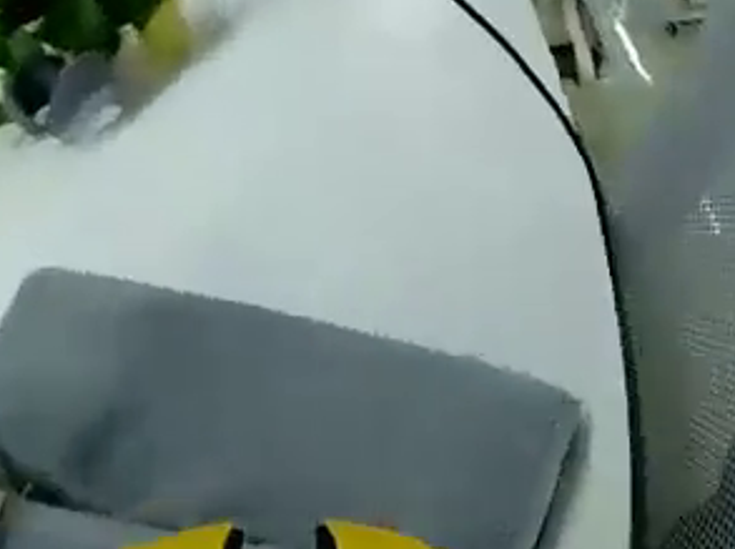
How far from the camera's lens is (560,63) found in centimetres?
101.8

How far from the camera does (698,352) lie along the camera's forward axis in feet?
0.669

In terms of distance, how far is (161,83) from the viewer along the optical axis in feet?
1.840

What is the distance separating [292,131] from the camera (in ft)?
1.382

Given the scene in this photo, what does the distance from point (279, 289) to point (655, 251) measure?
0.210 metres

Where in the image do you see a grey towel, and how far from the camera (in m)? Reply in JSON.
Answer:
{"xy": [269, 427], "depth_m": 0.234}

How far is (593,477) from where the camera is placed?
19.6cm

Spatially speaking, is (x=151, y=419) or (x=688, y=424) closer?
(x=688, y=424)

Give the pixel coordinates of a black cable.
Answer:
(520, 48)

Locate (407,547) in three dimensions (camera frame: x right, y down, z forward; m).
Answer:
(0.009, 0.053, 0.094)

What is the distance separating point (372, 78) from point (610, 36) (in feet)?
2.543

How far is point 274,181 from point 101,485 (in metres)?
0.238

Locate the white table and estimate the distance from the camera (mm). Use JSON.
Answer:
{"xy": [344, 176], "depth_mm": 363}

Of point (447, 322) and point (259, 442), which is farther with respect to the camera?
point (447, 322)

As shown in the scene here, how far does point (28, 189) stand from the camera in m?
0.448

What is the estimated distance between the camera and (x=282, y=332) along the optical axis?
27.3cm

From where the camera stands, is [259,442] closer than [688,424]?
No

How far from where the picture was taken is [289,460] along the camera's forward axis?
8.69 inches

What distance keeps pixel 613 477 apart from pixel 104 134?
538mm

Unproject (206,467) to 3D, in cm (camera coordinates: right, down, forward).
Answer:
(-7.1, 8.8, 22.2)
